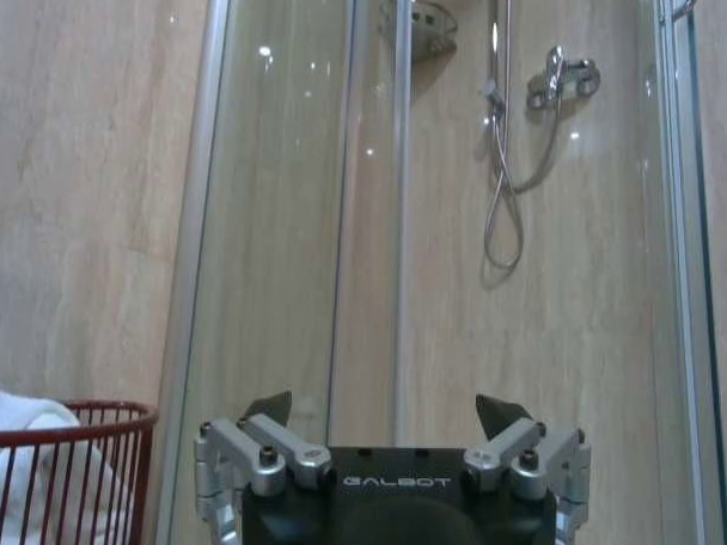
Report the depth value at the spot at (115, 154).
It's about 70 centimetres away.
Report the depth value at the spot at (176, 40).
It's about 81 centimetres away.
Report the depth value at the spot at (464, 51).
It's about 147 centimetres away.
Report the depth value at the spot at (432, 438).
It's about 128 centimetres away.
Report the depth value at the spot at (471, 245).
It's about 134 centimetres away.
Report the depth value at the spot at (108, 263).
It's about 68 centimetres away.
